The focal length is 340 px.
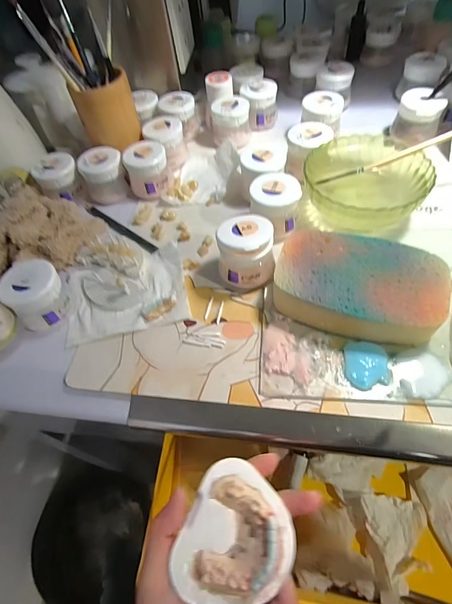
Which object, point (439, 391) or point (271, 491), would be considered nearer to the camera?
point (271, 491)

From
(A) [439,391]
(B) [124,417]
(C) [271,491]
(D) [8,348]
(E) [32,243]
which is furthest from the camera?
(E) [32,243]

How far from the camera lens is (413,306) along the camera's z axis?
0.263 meters

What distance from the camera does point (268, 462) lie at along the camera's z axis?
0.796 feet

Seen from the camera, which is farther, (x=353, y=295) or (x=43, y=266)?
(x=43, y=266)

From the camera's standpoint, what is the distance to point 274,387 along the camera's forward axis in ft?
0.891

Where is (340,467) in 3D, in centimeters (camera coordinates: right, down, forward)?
(13.2, 19.1, 39.5)

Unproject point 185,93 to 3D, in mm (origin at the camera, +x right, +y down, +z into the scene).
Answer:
(-56, -289, 475)

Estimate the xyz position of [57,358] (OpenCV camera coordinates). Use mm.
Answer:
(-155, 52, 315)

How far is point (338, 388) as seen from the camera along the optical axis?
0.873 ft

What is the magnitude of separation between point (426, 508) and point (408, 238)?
0.975 feet

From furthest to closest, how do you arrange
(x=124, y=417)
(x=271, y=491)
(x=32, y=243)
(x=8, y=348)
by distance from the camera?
1. (x=32, y=243)
2. (x=8, y=348)
3. (x=124, y=417)
4. (x=271, y=491)

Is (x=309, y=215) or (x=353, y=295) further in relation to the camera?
(x=309, y=215)

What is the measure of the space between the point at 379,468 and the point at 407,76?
1.719 feet

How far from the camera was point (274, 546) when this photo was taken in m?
0.199

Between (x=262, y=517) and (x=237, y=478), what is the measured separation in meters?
0.027

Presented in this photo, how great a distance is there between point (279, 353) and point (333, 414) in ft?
0.202

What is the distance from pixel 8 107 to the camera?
1.309 ft

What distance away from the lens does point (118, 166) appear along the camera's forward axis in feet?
1.344

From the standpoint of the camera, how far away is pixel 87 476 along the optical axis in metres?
0.887

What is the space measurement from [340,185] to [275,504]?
1.045ft

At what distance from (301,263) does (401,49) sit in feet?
2.004

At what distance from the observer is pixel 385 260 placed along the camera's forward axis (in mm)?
290
